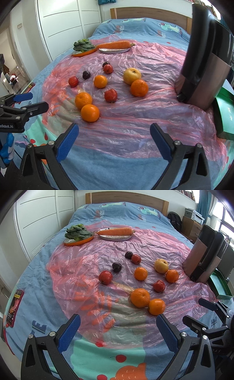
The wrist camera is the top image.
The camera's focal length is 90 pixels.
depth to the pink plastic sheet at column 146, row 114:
7 in.
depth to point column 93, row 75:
12 in.
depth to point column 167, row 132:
6 in.
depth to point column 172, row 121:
6 in.
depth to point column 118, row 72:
11 in.
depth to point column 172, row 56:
13 in.
